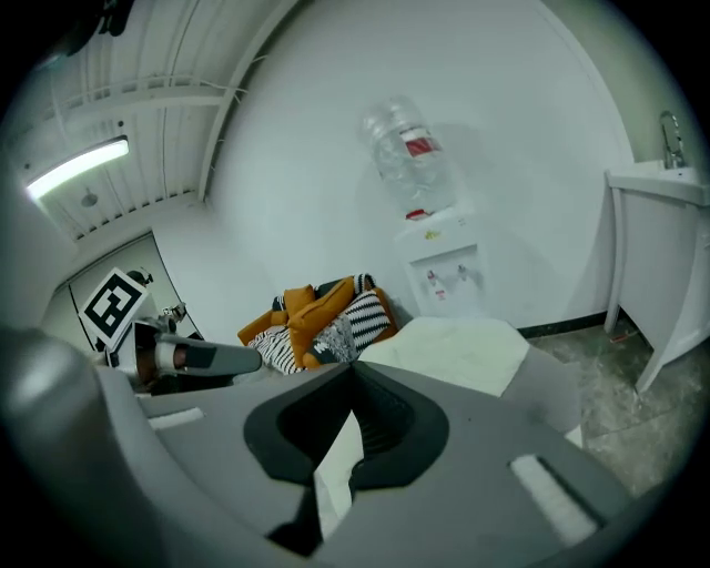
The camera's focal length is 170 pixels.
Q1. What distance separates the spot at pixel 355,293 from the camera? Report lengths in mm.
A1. 978

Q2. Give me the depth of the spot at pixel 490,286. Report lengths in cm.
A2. 47.1

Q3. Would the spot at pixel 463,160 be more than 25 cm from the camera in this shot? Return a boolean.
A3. True

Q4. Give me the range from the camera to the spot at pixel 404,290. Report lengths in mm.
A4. 949

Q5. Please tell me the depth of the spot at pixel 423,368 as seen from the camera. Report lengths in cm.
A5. 51.3

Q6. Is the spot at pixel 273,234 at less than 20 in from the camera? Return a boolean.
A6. False

